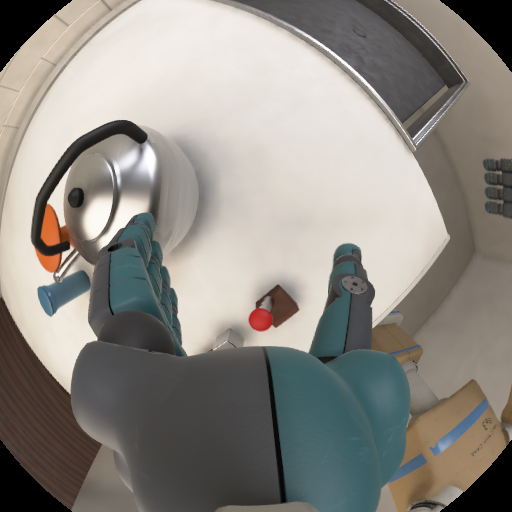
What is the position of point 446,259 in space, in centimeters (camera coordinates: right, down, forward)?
(201.3, 3.7, 128.1)

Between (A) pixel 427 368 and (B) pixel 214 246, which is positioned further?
(A) pixel 427 368

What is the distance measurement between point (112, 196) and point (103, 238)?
52 mm

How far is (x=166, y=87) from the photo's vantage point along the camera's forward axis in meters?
0.26

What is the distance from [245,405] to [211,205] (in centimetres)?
32.8

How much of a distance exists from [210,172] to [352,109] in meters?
0.32

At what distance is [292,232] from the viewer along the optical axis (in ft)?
1.09

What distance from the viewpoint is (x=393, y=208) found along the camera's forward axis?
0.32m

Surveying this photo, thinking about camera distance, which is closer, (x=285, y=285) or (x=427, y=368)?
(x=285, y=285)

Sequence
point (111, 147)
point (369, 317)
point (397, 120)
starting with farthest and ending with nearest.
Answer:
point (397, 120) → point (111, 147) → point (369, 317)

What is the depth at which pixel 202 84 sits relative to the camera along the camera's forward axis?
259 millimetres

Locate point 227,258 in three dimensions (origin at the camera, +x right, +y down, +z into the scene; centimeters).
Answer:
(-5.2, 0.5, 34.4)

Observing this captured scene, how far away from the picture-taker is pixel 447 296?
1384 millimetres

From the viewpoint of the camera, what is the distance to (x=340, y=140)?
0.29 meters

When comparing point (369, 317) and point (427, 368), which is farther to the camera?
point (427, 368)

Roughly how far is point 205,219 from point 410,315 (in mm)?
2105

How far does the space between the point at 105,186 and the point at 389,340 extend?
83.8cm

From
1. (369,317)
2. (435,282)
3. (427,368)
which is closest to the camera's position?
(369,317)

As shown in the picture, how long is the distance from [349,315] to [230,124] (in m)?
0.35

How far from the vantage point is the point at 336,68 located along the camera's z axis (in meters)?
0.24

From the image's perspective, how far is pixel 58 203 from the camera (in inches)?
12.06

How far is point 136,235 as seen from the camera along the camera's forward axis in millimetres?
100

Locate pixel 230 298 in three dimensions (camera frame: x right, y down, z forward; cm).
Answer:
(-5.0, 8.3, 36.3)
